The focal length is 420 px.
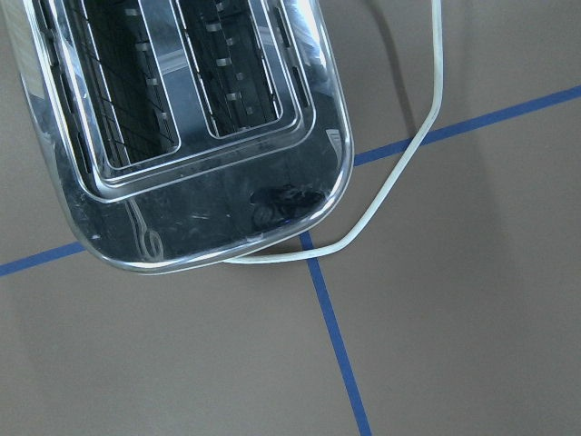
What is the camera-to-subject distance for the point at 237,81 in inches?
12.09

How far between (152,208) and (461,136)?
29.7 cm

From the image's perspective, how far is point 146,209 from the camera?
20.9 cm

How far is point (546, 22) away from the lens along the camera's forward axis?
1.274ft

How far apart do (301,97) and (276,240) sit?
0.073 meters

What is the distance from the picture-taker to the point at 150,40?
21.5 centimetres

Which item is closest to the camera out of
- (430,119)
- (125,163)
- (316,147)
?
(316,147)

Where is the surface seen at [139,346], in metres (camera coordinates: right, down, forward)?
(-0.141, 0.118, 0.392)

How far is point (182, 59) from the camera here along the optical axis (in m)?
0.214

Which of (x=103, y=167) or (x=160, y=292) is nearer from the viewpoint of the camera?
(x=103, y=167)

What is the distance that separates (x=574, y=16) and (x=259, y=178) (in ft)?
1.221

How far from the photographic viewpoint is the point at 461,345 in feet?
1.259

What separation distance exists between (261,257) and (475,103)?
242mm

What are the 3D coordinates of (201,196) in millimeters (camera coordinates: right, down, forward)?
(-44, -11, 208)

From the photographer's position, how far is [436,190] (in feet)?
1.271

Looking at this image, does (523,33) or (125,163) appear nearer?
(125,163)

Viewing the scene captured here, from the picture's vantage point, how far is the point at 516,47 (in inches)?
15.29

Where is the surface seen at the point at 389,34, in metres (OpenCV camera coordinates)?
(0.092, -0.173, 0.391)

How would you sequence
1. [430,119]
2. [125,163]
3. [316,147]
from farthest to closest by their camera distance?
[430,119] > [125,163] > [316,147]

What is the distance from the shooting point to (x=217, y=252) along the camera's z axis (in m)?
0.211

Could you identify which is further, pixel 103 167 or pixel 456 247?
pixel 456 247

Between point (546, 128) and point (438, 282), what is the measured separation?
0.172 meters

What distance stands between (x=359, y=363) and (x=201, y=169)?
259 mm
